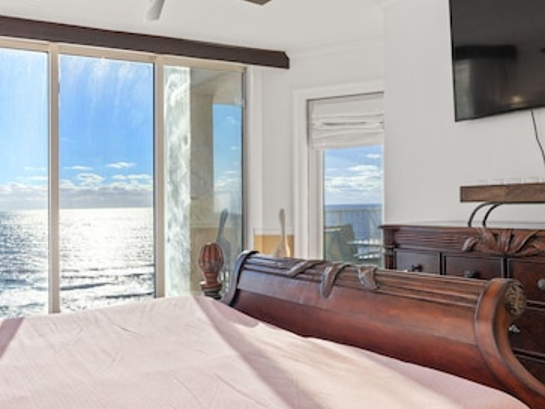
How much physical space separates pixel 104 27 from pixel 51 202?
141cm

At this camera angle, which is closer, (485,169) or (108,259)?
(485,169)

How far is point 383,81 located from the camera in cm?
423

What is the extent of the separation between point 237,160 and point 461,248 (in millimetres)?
3019

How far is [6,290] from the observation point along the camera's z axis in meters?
4.15

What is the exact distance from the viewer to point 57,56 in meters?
4.27

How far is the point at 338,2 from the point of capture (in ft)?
12.4

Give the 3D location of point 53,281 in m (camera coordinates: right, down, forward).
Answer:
(-1.71, 0.60, 4.22)

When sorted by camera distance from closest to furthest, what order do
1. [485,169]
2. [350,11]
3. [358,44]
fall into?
[485,169]
[350,11]
[358,44]

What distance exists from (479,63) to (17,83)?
10.7ft

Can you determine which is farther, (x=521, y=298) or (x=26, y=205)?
(x=26, y=205)

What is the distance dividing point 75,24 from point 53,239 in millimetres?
1657

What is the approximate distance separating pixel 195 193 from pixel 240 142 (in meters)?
0.67

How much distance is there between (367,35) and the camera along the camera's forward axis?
4.57 m

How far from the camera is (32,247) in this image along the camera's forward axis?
4.20 meters

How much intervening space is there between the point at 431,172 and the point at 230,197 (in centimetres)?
215

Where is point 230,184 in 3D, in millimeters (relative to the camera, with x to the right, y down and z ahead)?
(-398, -189, 5159)

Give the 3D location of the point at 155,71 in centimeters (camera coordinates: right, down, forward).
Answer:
(-100, -113, 468)

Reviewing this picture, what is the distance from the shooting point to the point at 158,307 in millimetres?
2187

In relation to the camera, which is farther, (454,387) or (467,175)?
(467,175)

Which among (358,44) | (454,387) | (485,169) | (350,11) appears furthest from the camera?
(358,44)

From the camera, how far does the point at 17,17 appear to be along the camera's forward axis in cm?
392

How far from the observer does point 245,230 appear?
5.15 m
